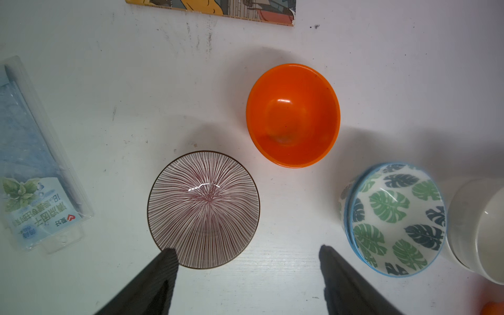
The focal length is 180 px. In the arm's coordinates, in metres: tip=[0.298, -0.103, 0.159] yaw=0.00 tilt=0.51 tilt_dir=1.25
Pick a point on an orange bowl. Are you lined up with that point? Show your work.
Orange bowl: pixel (293, 106)
Where the gripper would land: (231, 199)
Offset right in the image ≈ 0.086 m
Offset up in the image ≈ 0.116 m
Image right, in the arm's axes = (cos(yaw), sin(yaw)) = (cos(0.00), sin(0.00)) = (1.000, 0.000)
Image up, in the arm's axes = (-sin(yaw), cos(yaw)) = (0.000, 1.000)
Move = offset right · image right + offset up · image up = 0.086 · (1.000, 0.000) + 0.116 · (0.000, 1.000) = (0.086, 0.116) m
Goal = tip + move = (0.298, -0.103) + (0.086, 0.116) = (0.384, 0.013) m
Length of the move = √(0.086² + 0.116²) = 0.144 m
Lined up (within 0.02 m)? 0.144 ≥ 0.02, so no
